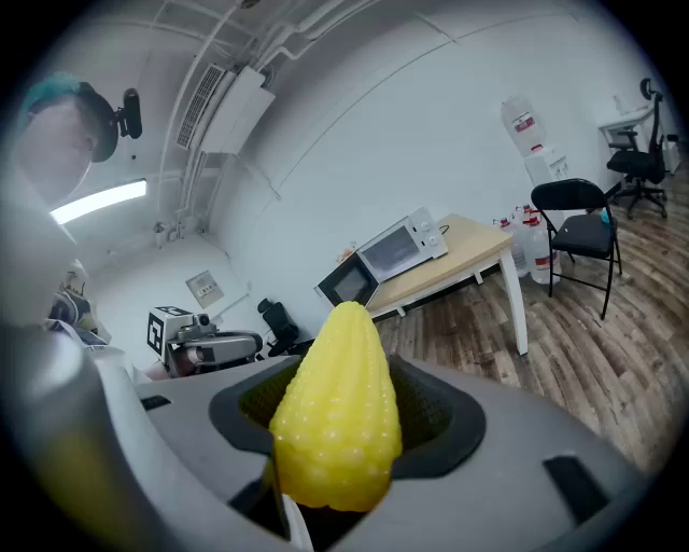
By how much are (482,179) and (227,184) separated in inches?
127.39

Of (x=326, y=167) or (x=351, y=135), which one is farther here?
(x=326, y=167)

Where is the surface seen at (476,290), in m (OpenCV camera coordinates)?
(1.260, 0.138, 1.318)

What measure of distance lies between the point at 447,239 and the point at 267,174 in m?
2.117

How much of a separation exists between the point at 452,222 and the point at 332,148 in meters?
1.333

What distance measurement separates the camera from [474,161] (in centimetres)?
100.6

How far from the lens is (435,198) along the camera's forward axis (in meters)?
1.267

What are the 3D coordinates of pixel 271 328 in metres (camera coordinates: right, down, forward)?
(-1.288, 0.910, 2.627)

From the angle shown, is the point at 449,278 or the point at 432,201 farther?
the point at 432,201

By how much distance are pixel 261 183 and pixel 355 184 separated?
127.2 centimetres

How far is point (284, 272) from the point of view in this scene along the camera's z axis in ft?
7.430

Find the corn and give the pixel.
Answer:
(336, 418)

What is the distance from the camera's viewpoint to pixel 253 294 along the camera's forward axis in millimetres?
2756

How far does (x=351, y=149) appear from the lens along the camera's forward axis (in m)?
1.335

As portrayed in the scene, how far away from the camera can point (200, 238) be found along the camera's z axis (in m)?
2.377

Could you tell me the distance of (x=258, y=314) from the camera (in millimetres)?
2758

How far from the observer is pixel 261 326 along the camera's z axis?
2686mm

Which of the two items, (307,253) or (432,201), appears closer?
(432,201)
